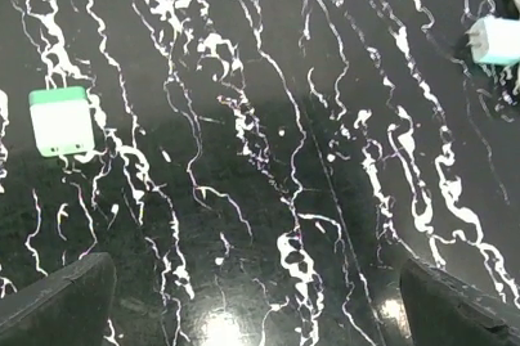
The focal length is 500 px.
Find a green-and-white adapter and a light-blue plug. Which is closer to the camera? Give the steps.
Green-and-white adapter: at (59, 122), depth ≈ 36.9 cm
Light-blue plug: at (494, 41), depth ≈ 49.0 cm
Depths: 36.9 < 49.0
Answer: green-and-white adapter
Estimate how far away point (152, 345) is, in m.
0.369
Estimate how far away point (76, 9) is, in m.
0.423
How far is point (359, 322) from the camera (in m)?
0.412
